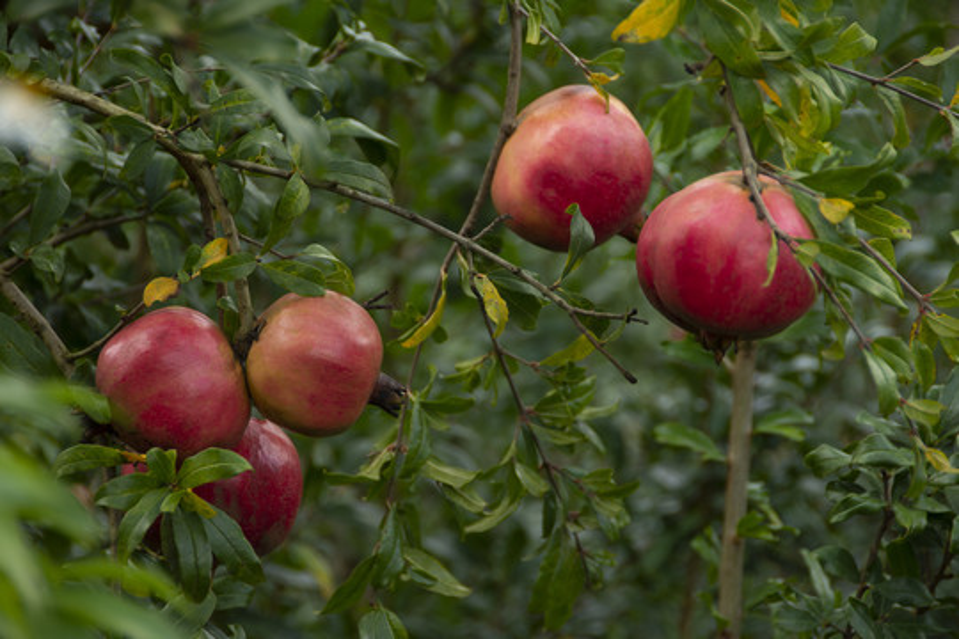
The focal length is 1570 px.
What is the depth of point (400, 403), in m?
0.850
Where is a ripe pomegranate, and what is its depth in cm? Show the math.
Location: (723, 260)
Edges: (649, 217), (807, 309)
Span in the image = √((807 − 649)² + (309 − 217)²) = 183 px
Real span ≈ 9.0 cm
Depth = focal length × real span ÷ span in the image = 1570 × 9.0 ÷ 183 = 77.2 cm
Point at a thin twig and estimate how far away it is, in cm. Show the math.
Location: (766, 213)
Edges: (723, 68), (865, 348)
Span in the image = √((865 − 723)² + (348 − 68)²) = 314 px
Real span ≈ 15.1 cm
Depth = focal length × real span ÷ span in the image = 1570 × 15.1 ÷ 314 = 75.5 cm
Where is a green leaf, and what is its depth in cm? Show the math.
Location: (558, 581)
Edges: (549, 629), (565, 529)
Span in the image = √((565 − 549)² + (629 − 529)²) = 101 px
Real span ≈ 6.0 cm
Depth = focal length × real span ÷ span in the image = 1570 × 6.0 ÷ 101 = 93.3 cm
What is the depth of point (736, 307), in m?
0.767
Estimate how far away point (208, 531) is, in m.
0.749
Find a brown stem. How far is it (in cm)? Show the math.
Location: (460, 242)
Edges: (233, 160), (634, 377)
Span in the image = √((634 − 233)² + (377 − 160)²) = 456 px
Real span ≈ 23.5 cm
Depth = focal length × real span ÷ span in the image = 1570 × 23.5 ÷ 456 = 80.9 cm
